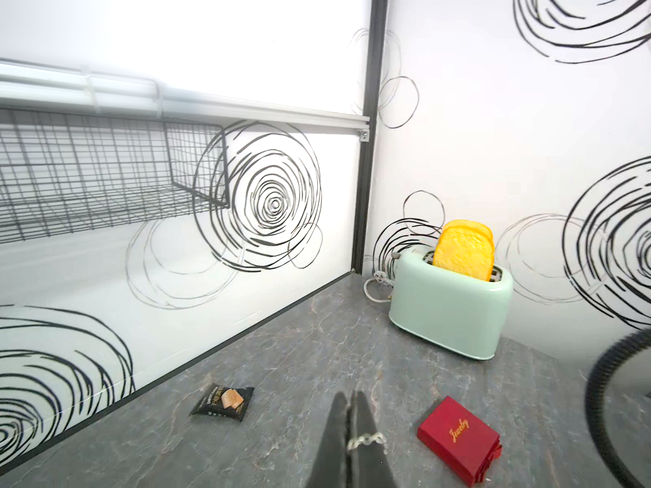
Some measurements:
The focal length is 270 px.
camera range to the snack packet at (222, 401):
43 cm.
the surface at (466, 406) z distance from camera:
44 cm.
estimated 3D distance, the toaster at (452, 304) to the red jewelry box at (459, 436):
21 cm.
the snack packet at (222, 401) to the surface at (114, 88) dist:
42 cm.
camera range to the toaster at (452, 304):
51 cm.
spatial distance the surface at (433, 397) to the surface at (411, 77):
65 cm.
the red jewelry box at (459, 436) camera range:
37 cm.
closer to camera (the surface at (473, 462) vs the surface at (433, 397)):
The surface at (473, 462).
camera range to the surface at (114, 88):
34 cm.
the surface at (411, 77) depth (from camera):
65 cm.
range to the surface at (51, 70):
30 cm.
